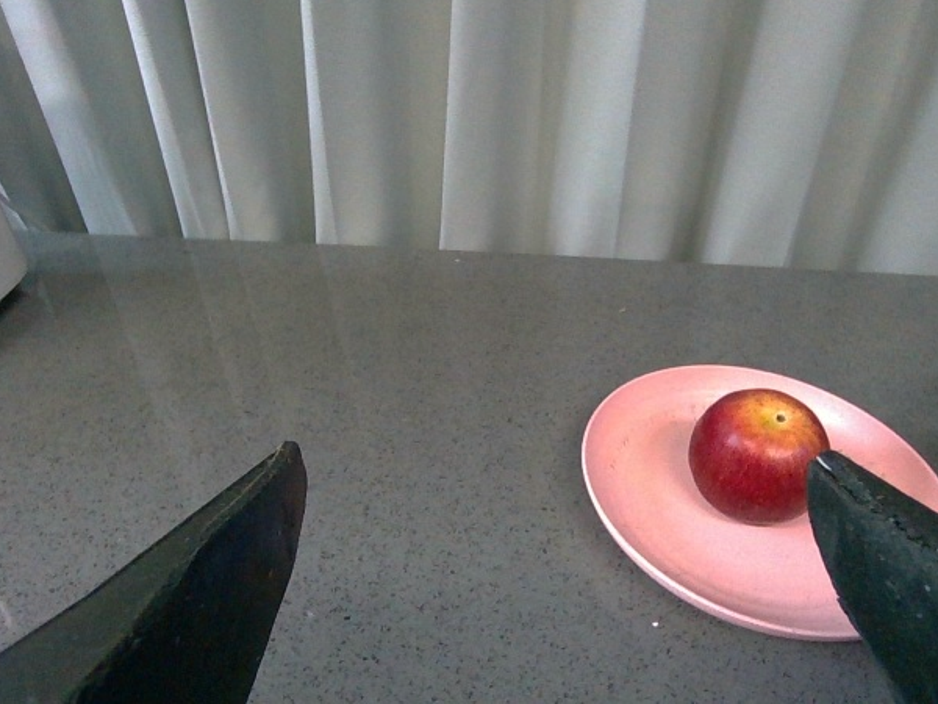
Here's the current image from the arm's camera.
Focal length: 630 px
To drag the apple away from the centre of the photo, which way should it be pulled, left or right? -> Right.
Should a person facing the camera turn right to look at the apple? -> No.
